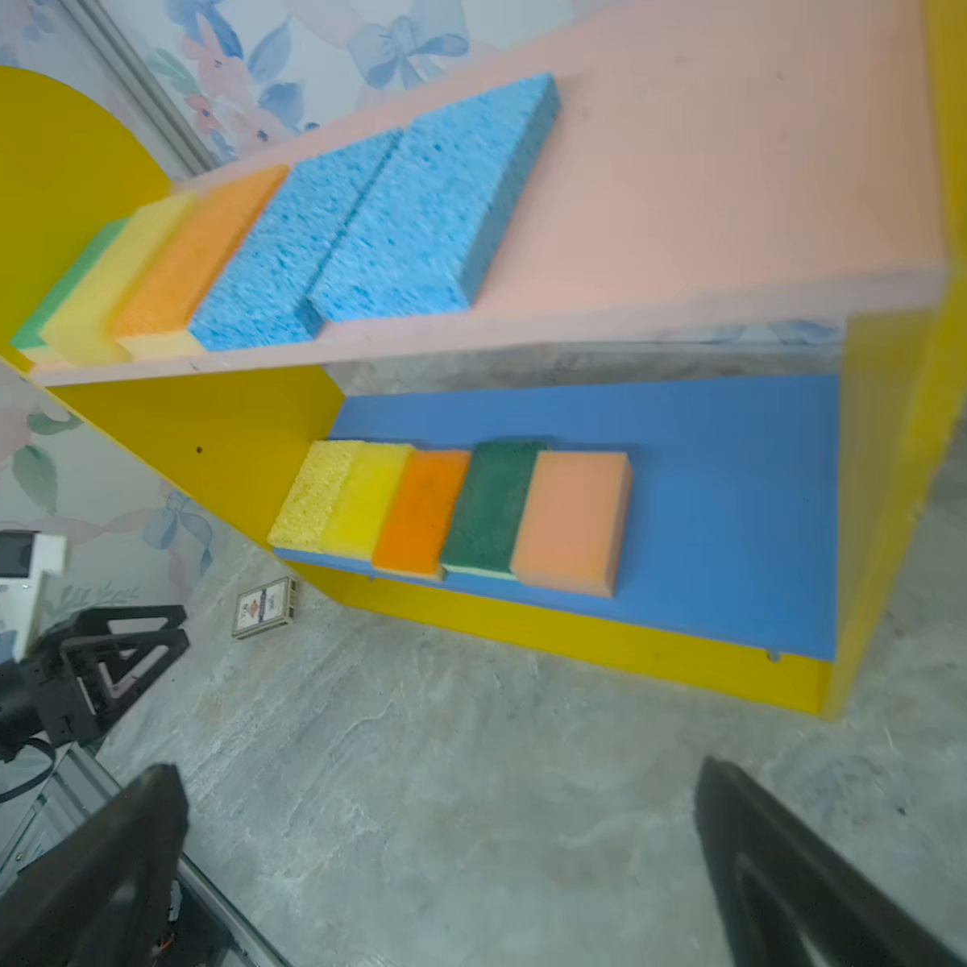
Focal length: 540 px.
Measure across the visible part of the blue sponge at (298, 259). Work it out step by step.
Physical size ≈ 12.5 cm
Endpoints: (238, 348), (386, 132)
Size in the image = √((386 − 238)² + (348 − 132)²) = 262 px
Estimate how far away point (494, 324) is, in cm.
18.7
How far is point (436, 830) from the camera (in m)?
0.498
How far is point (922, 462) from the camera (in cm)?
17.1
